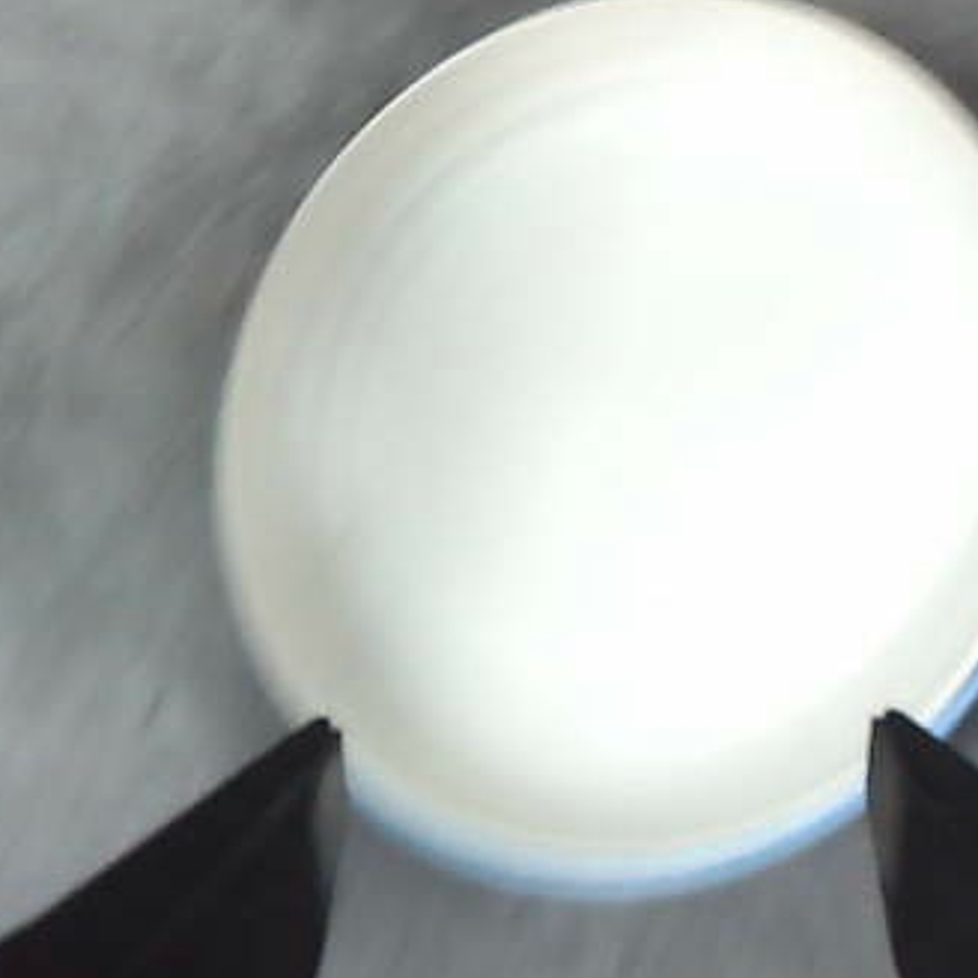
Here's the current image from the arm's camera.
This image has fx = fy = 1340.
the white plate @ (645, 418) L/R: right
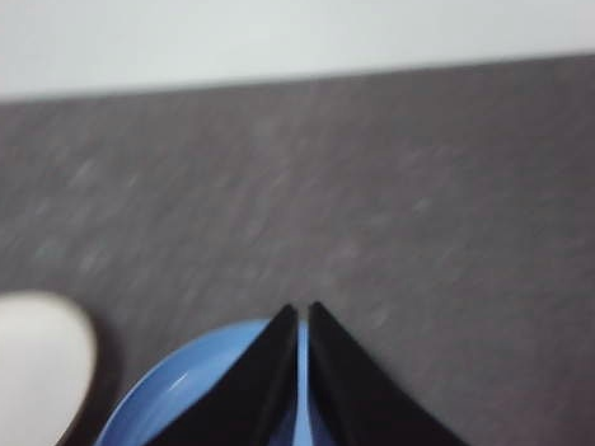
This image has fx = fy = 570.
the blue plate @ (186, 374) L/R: left
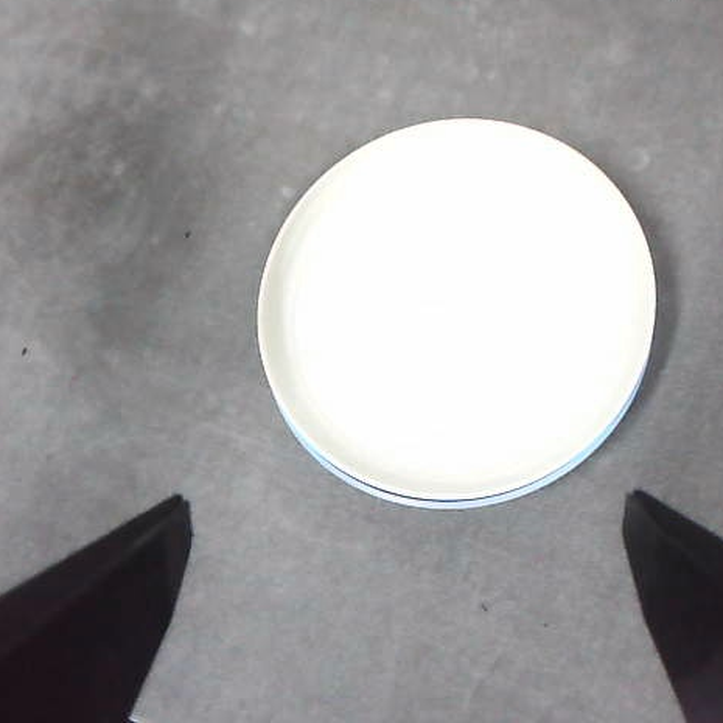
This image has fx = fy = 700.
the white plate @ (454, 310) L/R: right
